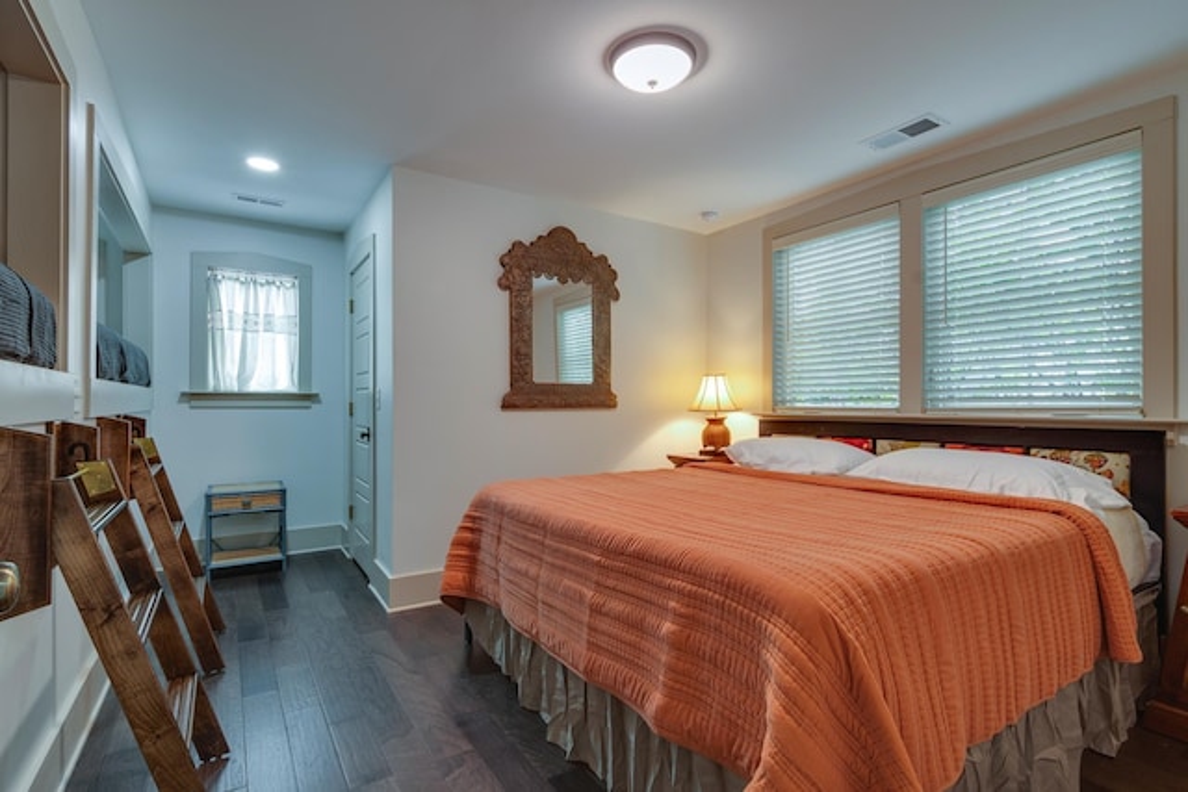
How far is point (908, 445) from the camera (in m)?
3.170
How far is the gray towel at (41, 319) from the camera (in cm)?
141.1
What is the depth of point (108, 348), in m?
2.381
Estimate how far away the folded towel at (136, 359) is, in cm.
291.8
